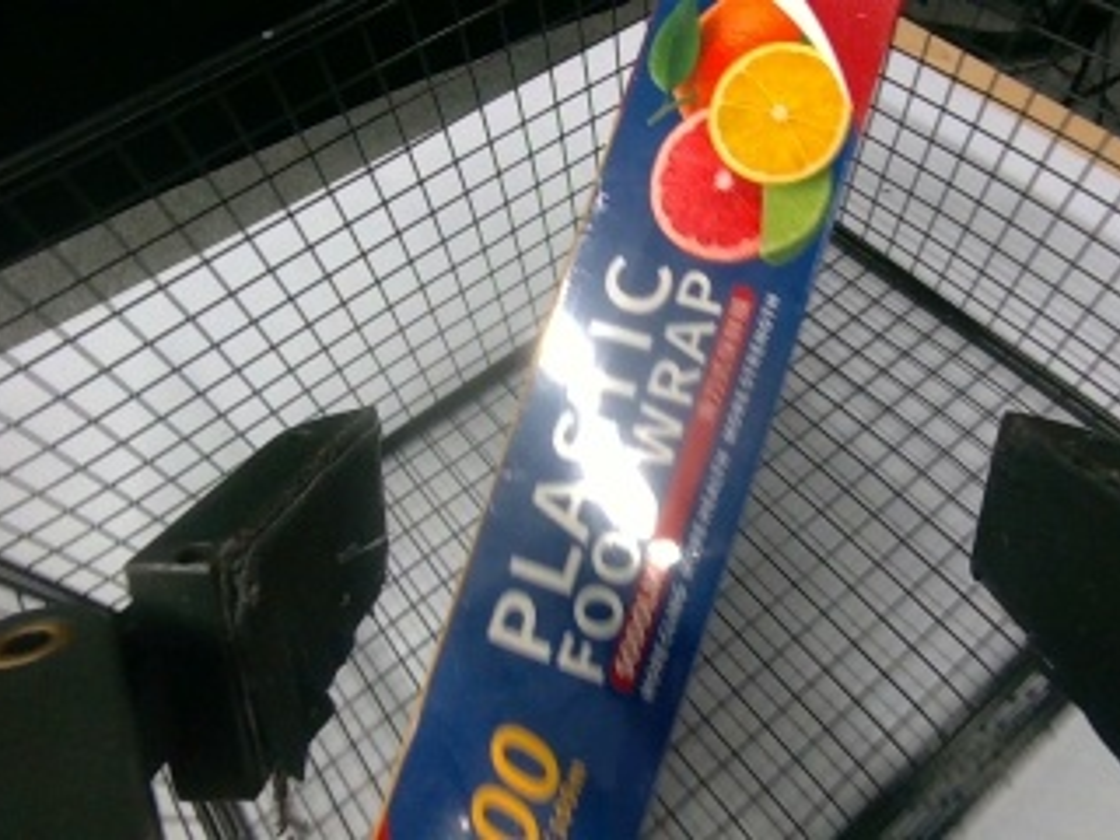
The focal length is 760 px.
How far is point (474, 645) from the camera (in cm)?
15.4
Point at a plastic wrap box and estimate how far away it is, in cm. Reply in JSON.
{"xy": [635, 474], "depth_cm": 15.4}
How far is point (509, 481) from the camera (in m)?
0.157
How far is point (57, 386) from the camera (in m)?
0.323
